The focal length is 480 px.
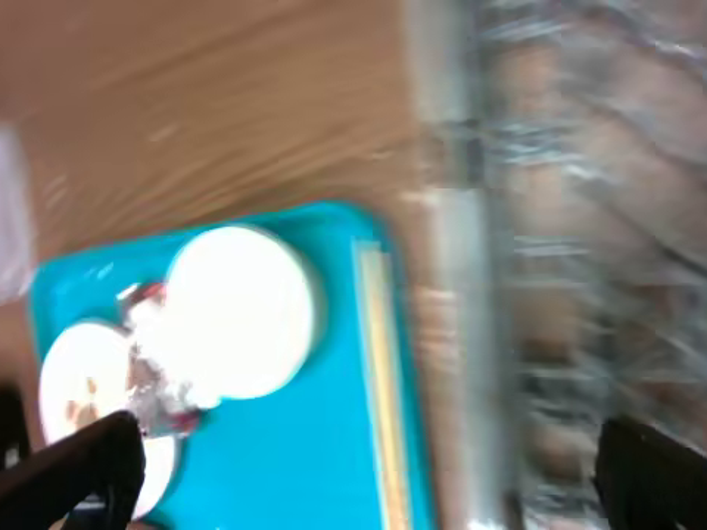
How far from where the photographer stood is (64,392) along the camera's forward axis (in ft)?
1.638

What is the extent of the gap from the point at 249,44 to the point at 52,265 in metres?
0.302

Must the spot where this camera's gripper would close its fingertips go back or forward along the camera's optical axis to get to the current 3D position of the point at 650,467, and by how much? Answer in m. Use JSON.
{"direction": "back", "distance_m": 0.019}

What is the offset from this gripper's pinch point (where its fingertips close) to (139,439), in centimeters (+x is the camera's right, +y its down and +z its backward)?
(-4.5, 0.0, 0.0)

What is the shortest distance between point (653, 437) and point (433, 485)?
0.281 meters

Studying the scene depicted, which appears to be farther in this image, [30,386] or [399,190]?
[30,386]

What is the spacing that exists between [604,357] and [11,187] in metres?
0.593

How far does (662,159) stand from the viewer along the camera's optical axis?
0.246 meters

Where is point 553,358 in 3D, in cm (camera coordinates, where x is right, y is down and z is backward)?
(12.0, 5.6, -28.3)

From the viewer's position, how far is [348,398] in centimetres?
35.3

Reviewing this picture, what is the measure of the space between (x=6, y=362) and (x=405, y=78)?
56.5 centimetres

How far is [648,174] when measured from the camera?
25.0 cm

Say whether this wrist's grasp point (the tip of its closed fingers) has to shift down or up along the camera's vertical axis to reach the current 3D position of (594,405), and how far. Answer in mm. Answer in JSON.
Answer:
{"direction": "down", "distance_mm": 48}

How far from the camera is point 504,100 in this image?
0.280m

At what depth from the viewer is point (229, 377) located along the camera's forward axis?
0.342 meters

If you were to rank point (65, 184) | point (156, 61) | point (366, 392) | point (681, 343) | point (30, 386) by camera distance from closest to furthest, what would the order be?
point (681, 343), point (366, 392), point (156, 61), point (65, 184), point (30, 386)

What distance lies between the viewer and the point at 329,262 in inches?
13.81

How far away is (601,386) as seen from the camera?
0.271 m

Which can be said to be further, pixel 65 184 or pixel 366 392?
pixel 65 184

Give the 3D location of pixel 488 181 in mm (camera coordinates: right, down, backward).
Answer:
(83, -51, -292)

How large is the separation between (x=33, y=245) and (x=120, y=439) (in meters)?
0.533

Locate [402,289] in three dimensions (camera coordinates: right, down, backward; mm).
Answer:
(34, 17, -327)

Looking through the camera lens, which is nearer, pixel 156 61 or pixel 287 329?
pixel 287 329

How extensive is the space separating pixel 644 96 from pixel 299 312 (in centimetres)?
23.5

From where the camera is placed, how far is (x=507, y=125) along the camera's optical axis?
0.920 feet

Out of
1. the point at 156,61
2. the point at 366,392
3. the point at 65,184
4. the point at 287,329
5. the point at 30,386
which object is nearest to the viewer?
the point at 287,329

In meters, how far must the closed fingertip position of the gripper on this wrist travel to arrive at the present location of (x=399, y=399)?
0.247
